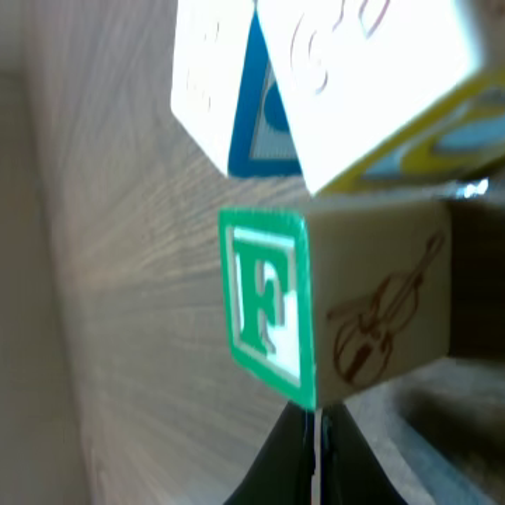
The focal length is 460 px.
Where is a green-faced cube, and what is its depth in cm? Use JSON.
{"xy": [335, 265], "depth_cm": 6.6}
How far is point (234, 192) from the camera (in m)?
0.147
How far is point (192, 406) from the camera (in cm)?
21.4
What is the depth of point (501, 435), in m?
0.077
